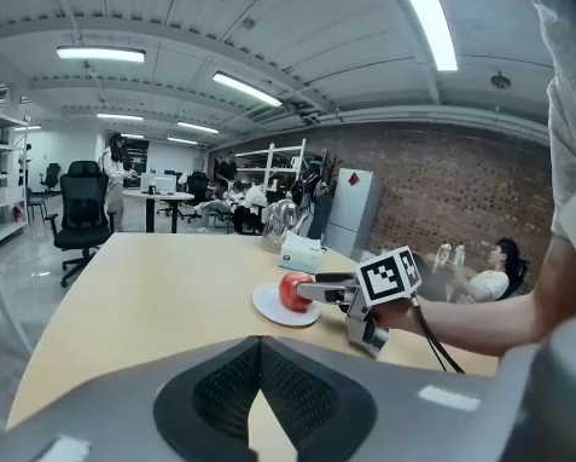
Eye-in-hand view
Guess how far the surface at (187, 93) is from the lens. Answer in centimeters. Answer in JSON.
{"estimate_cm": 295.4}
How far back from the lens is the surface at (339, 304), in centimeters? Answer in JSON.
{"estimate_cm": 29.5}
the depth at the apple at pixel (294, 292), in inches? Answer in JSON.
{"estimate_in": 13.7}
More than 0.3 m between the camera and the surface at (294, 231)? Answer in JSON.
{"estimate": true}
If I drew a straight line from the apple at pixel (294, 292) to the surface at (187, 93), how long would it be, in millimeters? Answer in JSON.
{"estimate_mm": 4420}
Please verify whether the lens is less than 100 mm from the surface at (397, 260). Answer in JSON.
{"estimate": false}
